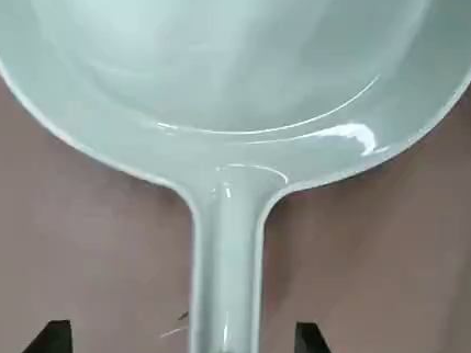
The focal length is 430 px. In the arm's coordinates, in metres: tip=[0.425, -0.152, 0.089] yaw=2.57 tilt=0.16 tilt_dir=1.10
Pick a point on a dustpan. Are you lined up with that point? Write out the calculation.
Dustpan: at (228, 90)
Going straight down, the gripper lands at: (187, 315)
Offset right in the picture ≈ 0.019 m
Offset up in the picture ≈ 0.083 m
Picture right, in the arm's axes = (cos(yaw), sin(yaw)) = (cos(2.57), sin(2.57)) = (-0.841, 0.541)
Picture up, in the arm's axes = (-sin(yaw), cos(yaw)) = (-0.541, -0.841)
Move = offset right * picture right + offset up * picture up = 0.019 * (-0.841, 0.541) + 0.083 * (-0.541, -0.841) = (-0.061, -0.060) m
Target = tip + move = (0.425, -0.152) + (-0.061, -0.060) = (0.364, -0.212) m
Distance to move = sqrt((-0.061)^2 + (-0.060)^2) = 0.086 m
Lined up (within 0.02 m)? 0.086 >= 0.02, so no
